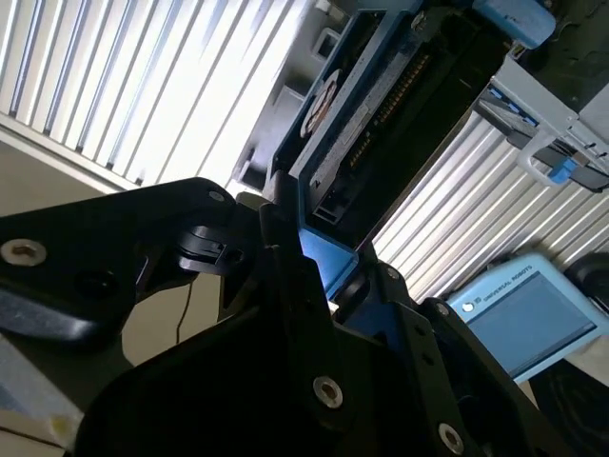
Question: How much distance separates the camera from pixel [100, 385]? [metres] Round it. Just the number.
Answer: 0.06

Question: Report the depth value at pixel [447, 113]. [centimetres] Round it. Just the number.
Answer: 12

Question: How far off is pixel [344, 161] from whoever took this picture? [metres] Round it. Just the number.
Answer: 0.13

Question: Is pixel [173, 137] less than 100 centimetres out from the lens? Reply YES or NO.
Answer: YES.

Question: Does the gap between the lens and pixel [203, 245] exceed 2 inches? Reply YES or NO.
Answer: YES.

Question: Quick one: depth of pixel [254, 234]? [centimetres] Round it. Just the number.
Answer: 11

